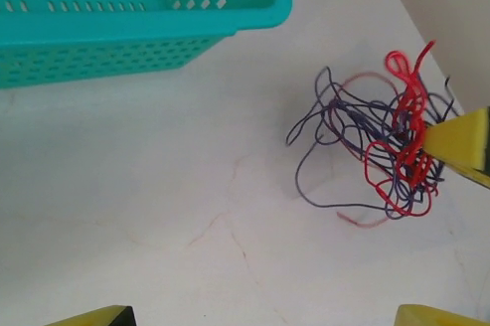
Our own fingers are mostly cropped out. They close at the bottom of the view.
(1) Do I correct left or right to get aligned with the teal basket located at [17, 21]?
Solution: left
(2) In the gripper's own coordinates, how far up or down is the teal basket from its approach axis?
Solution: up 62 mm
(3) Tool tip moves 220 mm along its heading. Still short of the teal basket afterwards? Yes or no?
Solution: no
